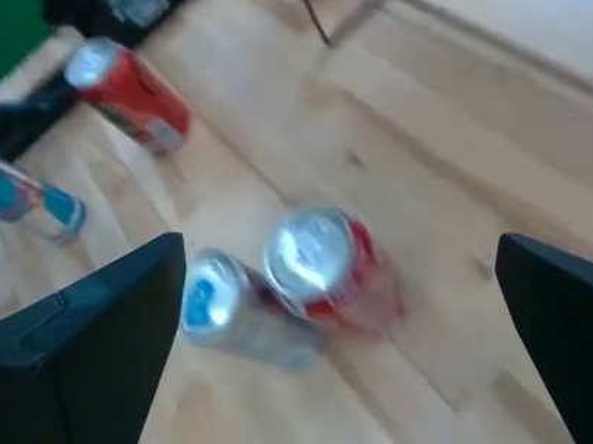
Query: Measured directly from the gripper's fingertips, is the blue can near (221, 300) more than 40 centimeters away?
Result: no
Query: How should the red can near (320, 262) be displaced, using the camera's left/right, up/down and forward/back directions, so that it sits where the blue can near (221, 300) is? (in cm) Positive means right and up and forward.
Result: (-5.4, -2.1, +0.1)
